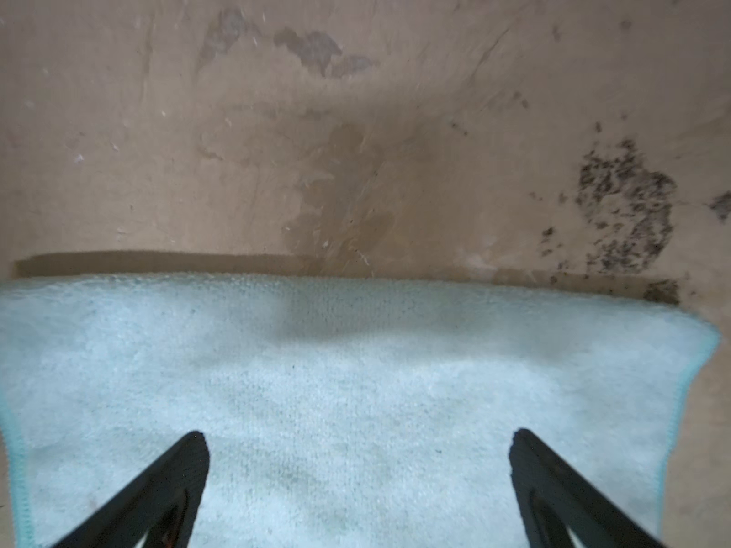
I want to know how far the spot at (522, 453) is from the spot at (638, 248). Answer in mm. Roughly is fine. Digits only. 117
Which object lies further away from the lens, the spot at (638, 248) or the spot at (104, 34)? spot at (638, 248)
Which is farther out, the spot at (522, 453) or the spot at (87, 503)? spot at (87, 503)
